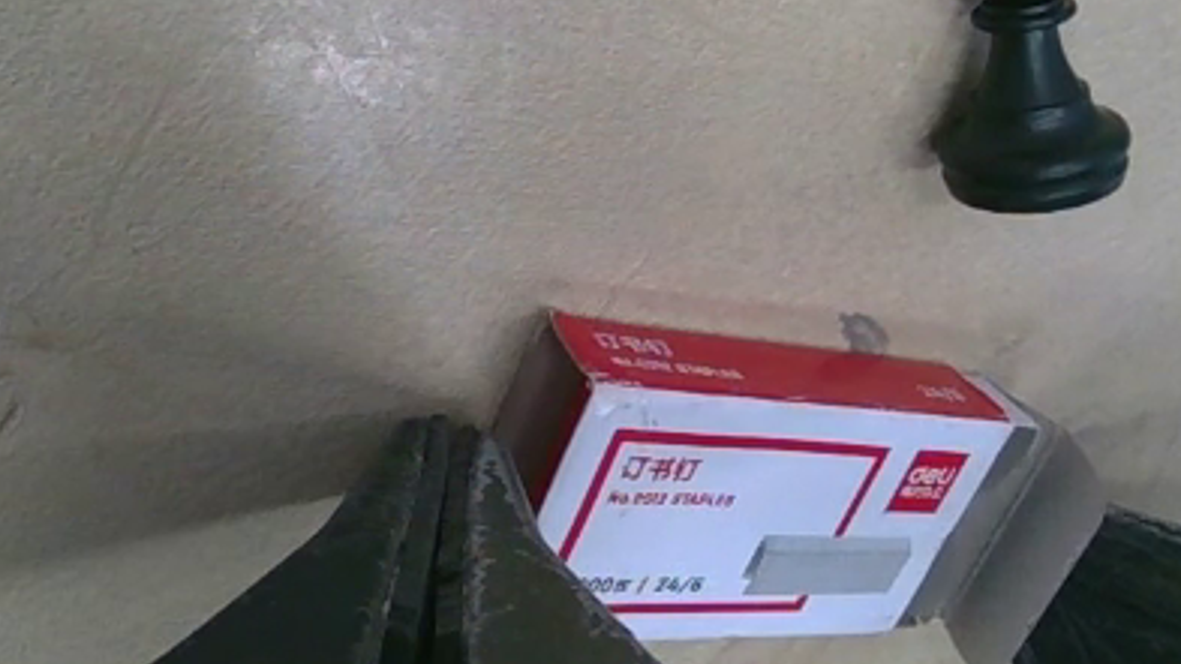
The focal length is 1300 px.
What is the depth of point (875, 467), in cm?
16.0
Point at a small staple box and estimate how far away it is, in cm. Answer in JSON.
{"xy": [776, 485], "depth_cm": 15.4}
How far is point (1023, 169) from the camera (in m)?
0.144
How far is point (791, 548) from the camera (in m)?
0.161
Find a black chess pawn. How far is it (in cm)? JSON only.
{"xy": [1035, 139], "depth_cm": 14.4}
